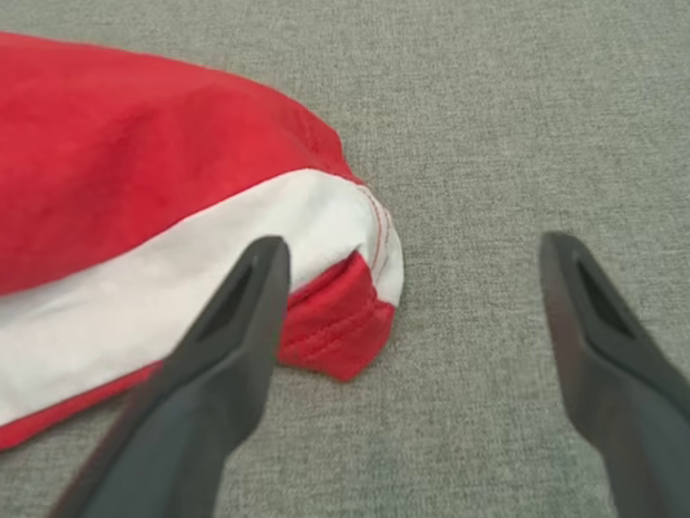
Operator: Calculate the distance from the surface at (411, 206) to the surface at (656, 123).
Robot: I'd say 94 mm.
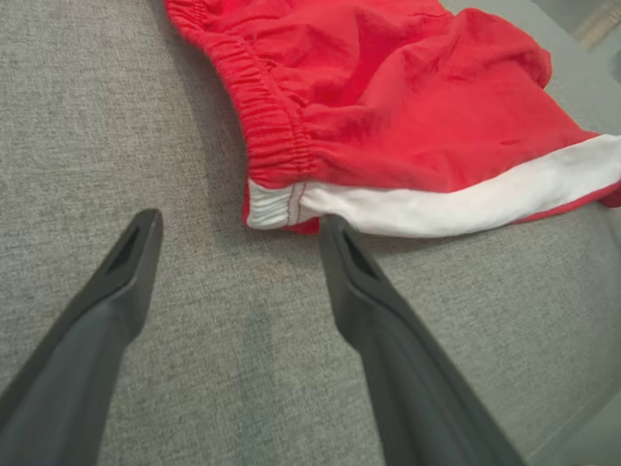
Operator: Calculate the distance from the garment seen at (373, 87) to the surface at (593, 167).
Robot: I'd say 174 mm.
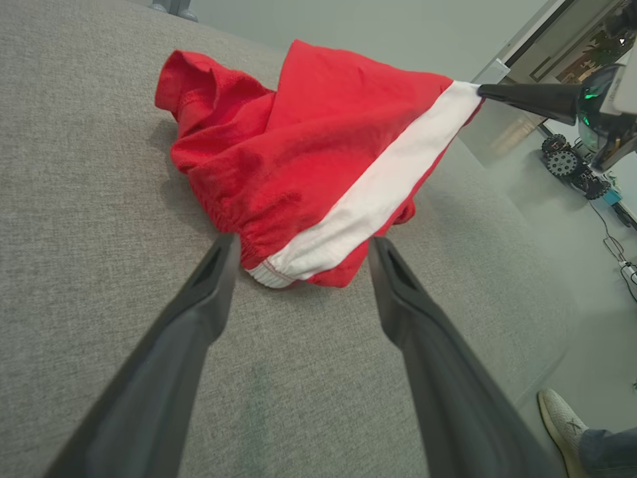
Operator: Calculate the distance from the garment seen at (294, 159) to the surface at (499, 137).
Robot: I'd say 2704 mm.
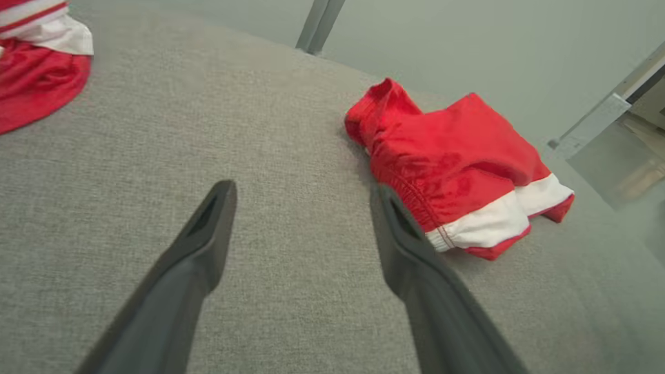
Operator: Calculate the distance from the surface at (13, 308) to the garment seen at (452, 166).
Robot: I'd say 270 mm.
